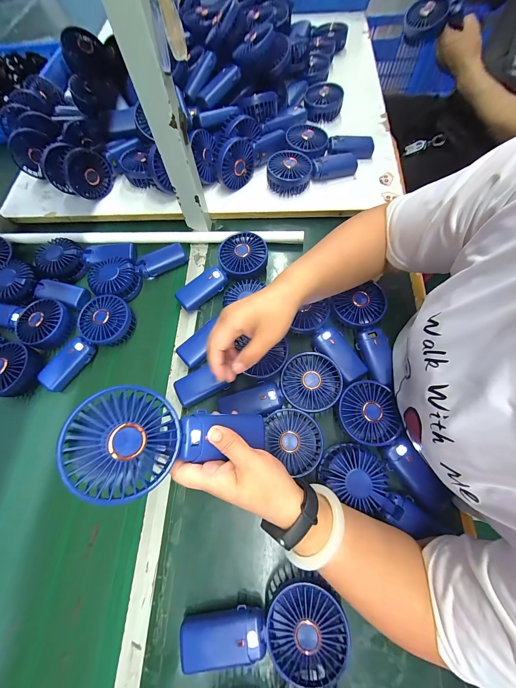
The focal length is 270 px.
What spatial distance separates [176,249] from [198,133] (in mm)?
210

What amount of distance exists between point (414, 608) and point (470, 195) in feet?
1.25

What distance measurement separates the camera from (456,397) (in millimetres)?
242

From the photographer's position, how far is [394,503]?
34.2 centimetres

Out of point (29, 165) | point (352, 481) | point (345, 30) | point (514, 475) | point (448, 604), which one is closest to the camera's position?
point (514, 475)

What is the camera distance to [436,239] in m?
0.29

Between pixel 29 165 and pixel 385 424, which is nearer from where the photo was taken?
pixel 385 424

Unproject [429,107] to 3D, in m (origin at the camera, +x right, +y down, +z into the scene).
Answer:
(0.516, -0.714, 0.816)

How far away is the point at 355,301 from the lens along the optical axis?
1.431 ft

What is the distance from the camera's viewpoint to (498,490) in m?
0.21

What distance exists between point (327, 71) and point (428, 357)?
0.82 m

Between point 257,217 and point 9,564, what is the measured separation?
28.20 inches

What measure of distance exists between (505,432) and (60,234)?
72.1cm

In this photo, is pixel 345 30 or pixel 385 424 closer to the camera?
pixel 385 424

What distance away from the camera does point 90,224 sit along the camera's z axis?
57.3cm

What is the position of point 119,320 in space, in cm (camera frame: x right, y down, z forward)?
(-23.4, -4.0, 45.9)

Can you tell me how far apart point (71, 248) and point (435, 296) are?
608 mm

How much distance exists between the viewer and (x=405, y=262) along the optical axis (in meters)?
0.35

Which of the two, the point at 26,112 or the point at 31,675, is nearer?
the point at 31,675

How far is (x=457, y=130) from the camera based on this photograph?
74.4 centimetres

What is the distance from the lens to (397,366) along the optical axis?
1.262ft

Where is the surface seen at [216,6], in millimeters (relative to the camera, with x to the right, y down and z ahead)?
(-98, -791, 632)

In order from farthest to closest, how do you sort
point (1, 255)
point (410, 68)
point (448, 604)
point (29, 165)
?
point (410, 68), point (29, 165), point (1, 255), point (448, 604)
